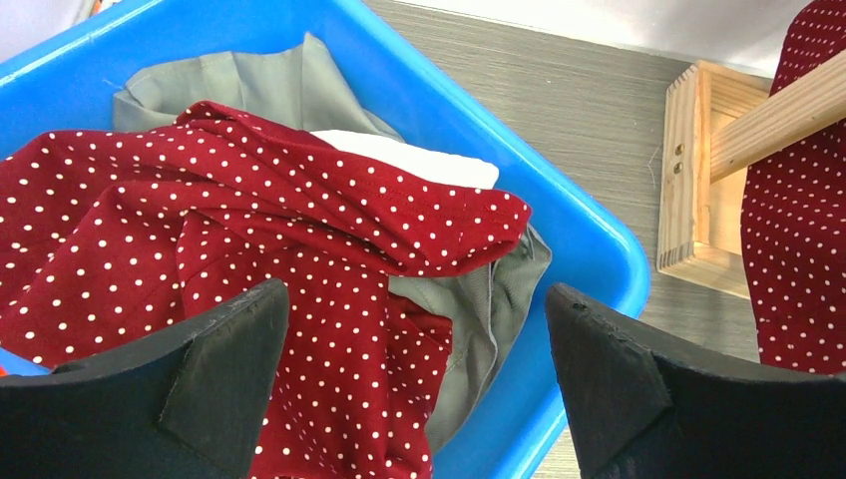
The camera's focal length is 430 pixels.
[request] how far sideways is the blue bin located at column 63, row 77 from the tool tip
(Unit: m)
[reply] left by 0.227
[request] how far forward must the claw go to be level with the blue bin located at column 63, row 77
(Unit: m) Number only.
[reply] 0.173
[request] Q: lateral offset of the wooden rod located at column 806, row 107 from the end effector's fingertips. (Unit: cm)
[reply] right by 29.2
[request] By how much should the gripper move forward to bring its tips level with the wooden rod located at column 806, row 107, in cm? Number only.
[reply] 20.2
